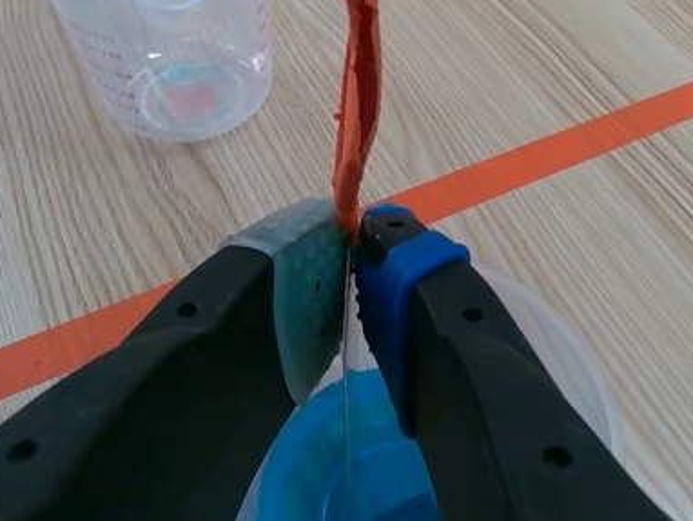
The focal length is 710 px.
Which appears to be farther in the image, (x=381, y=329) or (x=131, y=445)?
(x=381, y=329)

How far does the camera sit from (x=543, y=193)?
0.984ft

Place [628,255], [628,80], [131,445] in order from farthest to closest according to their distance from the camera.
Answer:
[628,80]
[628,255]
[131,445]

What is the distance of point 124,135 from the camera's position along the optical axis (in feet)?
1.060

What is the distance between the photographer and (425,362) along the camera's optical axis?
0.312 ft

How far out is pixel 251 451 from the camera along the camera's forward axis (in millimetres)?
101

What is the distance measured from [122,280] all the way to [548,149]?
188 mm

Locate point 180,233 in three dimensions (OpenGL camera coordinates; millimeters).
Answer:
(-66, 11, -294)

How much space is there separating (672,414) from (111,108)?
0.250 m

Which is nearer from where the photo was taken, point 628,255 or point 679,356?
point 679,356

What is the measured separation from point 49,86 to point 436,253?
0.966 feet

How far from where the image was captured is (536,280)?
0.277 m

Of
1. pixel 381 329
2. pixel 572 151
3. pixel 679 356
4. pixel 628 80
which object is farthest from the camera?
pixel 628 80

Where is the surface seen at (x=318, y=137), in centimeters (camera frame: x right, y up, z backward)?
(-1.2, 5.6, -32.0)

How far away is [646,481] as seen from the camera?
0.767 ft

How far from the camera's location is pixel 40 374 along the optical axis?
26.2 centimetres

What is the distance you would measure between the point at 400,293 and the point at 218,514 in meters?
0.037

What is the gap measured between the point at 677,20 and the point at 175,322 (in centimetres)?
36.6

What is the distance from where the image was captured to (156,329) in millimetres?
87

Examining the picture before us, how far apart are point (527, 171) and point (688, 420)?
0.122 metres

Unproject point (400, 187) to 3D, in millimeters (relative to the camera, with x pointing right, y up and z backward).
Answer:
(23, 31, -304)

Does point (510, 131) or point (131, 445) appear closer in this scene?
point (131, 445)

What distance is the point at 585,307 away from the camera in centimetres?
27.0
